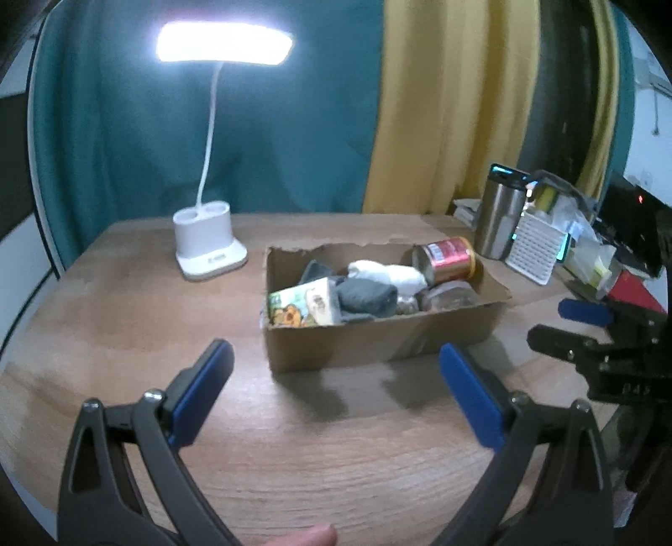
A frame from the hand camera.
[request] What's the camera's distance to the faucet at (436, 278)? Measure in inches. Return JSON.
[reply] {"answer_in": null}
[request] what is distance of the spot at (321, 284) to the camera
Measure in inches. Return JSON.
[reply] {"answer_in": 8.4}
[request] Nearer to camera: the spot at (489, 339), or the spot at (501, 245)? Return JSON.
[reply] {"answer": "spot at (489, 339)"}
